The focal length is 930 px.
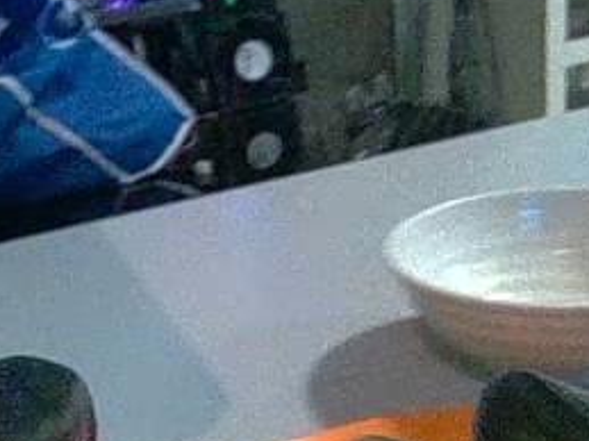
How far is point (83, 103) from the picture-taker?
881mm

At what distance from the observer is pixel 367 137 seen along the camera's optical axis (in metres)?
1.00

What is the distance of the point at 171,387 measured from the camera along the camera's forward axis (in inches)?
18.98

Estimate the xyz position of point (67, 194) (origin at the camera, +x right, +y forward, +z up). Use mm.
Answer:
(-219, 883, 25)

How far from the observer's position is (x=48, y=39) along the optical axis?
89.4cm

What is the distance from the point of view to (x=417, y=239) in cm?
49.3

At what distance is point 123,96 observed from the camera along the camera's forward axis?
2.965 ft

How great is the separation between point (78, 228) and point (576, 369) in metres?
0.47

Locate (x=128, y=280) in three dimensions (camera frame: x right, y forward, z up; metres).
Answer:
(-0.117, 0.645, -0.043)

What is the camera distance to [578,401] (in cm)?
9.0

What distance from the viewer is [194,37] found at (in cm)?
111.9

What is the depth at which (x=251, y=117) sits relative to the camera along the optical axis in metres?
1.13

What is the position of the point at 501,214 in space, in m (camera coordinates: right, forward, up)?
(0.112, 0.523, 0.002)
